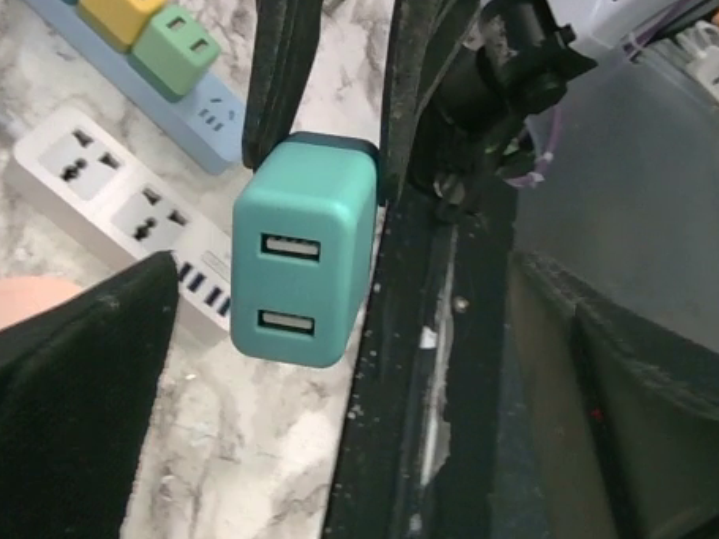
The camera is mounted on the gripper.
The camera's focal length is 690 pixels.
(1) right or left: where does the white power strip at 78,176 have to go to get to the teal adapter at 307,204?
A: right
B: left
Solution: A
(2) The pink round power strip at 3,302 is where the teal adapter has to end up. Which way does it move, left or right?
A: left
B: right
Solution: A
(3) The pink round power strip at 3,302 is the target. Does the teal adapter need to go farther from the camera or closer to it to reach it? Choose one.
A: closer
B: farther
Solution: B
